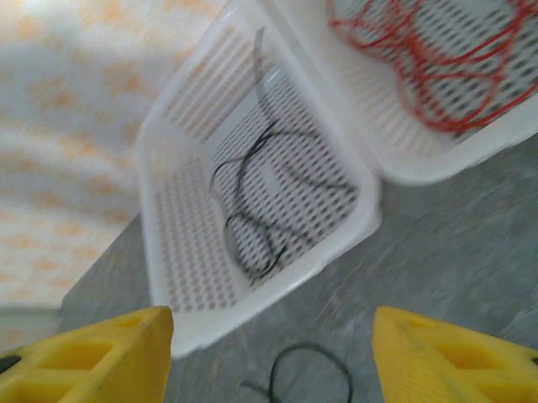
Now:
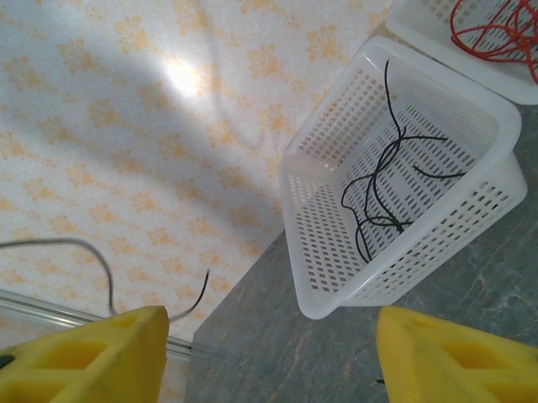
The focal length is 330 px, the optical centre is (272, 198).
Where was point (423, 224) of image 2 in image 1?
[278, 286]
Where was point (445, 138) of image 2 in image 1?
[315, 135]
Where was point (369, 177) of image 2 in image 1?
[240, 160]
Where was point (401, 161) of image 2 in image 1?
[272, 149]
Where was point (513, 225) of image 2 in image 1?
[365, 251]
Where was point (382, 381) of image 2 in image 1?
[245, 384]
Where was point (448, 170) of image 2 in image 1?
[316, 174]
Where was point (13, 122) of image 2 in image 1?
out of view
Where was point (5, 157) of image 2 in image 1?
out of view
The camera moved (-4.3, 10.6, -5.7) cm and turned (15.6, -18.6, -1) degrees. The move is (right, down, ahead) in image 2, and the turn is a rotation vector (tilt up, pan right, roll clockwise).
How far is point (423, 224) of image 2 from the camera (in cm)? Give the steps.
Same point in image 1: (278, 286)
Lens distortion: small
With the camera's turn undone = (278, 286) rotated by (-15.6, 18.6, 1) degrees = (396, 405)
Parallax in y = 405 - 224 = 181 px
Pixels from centre = 405 - 198 = 207 px
Depth = (focal length × move down - pixels from centre × move ahead) / parallax = (330 × 10.6 - 207 × (-5.7)) / 181 = (3498 - (-1179.9)) / 181 = 4677.9 / 181 = 25.8 cm
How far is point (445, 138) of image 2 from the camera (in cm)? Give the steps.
Same point in image 1: (315, 135)
Lens distortion: small
With the camera's turn undone = (315, 135) rotated by (-15.6, 18.6, 1) degrees = (433, 227)
Parallax in y = 227 - 138 = 89 px
Pixels from centre = 227 - 198 = 29 px
Depth = (focal length × move down - pixels from centre × move ahead) / parallax = (330 × 10.6 - 29 × (-5.7)) / 89 = (3498 - (-165.3)) / 89 = 3663.3 / 89 = 41.2 cm
